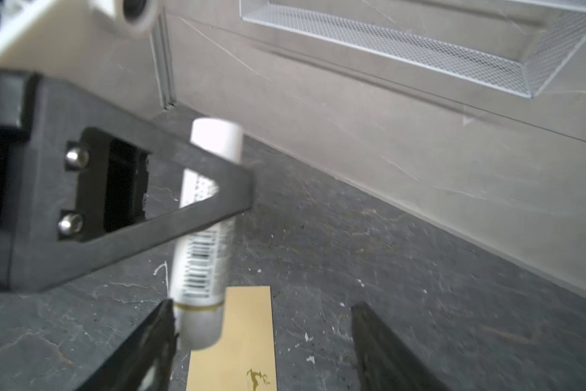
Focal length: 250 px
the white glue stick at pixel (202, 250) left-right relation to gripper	left
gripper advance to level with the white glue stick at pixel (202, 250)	1.5 centimeters
